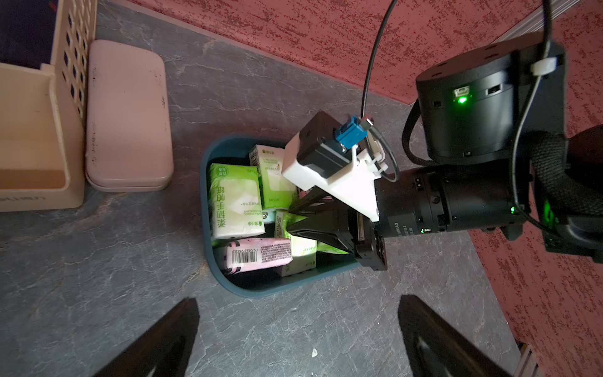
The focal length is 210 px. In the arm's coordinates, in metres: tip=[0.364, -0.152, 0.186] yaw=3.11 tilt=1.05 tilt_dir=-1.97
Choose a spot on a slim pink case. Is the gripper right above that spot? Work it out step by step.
Slim pink case: at (127, 113)
Where the gripper would land: (213, 306)
Offset right in the picture ≈ -0.122 m
Offset up in the picture ≈ 0.168 m
Picture right, in the arm's axes = (cos(yaw), sin(yaw)) = (cos(3.11), sin(3.11)) = (-1.000, 0.032)
Picture up, in the arm's axes = (-sin(yaw), cos(yaw)) = (-0.032, -1.000)
Move = offset right × picture right + offset up × picture up = -0.122 × (-1.000, 0.032) + 0.168 × (-0.032, -1.000) = (0.117, -0.172) m
New position = tip + move = (0.364, -0.152) + (0.117, -0.172) = (0.481, -0.324) m
Distance to move = √(0.117² + (-0.172)²) = 0.208 m
Lined up (within 0.02 m)? 0.208 ≥ 0.02, so no
